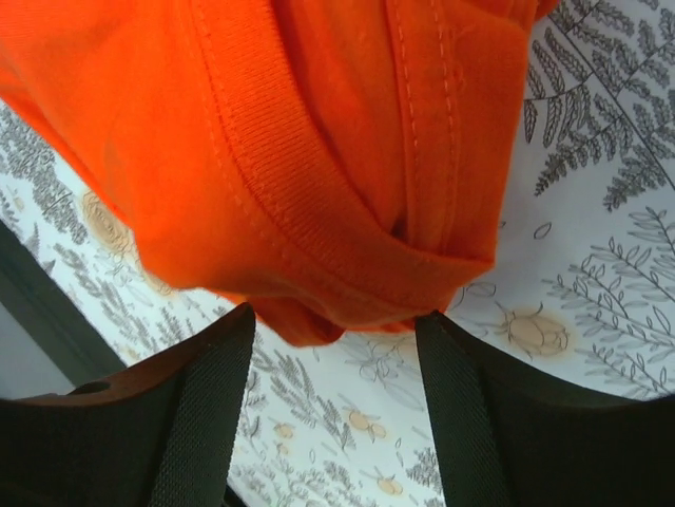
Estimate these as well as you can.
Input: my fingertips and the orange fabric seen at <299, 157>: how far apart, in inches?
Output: 2.9 inches in a straight line.
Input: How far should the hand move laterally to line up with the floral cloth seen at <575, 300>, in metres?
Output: I'd say 0.078 metres right.
